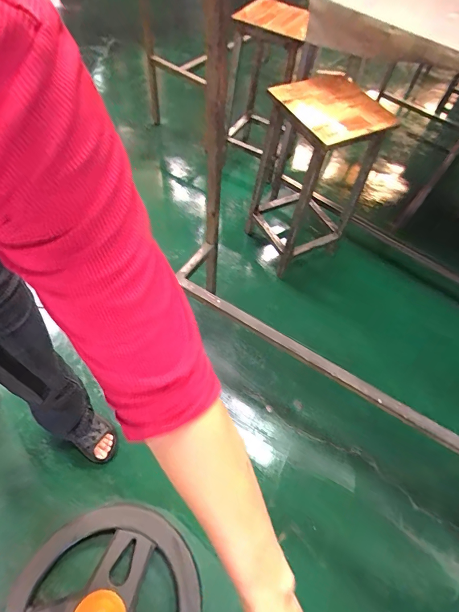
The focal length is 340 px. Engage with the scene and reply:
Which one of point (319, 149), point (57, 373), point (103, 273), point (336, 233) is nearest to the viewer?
point (103, 273)

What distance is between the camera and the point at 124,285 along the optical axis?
195 millimetres

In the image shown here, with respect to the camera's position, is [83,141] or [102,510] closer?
[83,141]

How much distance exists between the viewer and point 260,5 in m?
1.295

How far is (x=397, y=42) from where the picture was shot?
92.7 centimetres

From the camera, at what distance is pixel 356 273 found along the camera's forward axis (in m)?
1.460

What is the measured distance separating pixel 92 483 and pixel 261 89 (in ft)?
5.776

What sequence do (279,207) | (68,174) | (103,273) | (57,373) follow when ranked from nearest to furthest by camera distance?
(68,174), (103,273), (57,373), (279,207)

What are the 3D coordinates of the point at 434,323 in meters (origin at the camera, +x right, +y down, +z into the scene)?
(0.882, 0.078, 1.423)

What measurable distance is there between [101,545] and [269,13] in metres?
1.845

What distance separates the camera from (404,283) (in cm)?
146.0

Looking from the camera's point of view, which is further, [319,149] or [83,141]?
[319,149]

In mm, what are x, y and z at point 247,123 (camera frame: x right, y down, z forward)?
(100, -988, 1837)

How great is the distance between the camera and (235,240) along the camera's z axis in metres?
1.636

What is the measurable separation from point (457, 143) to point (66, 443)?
2.374 m

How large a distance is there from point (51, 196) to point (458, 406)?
1.659 m

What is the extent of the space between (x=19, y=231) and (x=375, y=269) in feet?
4.949

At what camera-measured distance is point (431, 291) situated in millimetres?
1432

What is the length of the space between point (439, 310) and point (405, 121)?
1.264 metres

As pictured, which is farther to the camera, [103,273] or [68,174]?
[103,273]

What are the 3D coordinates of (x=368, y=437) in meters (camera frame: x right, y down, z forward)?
(0.461, 0.437, 1.095)

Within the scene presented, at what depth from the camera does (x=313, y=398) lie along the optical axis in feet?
3.713

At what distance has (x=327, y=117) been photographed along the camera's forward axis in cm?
110.6
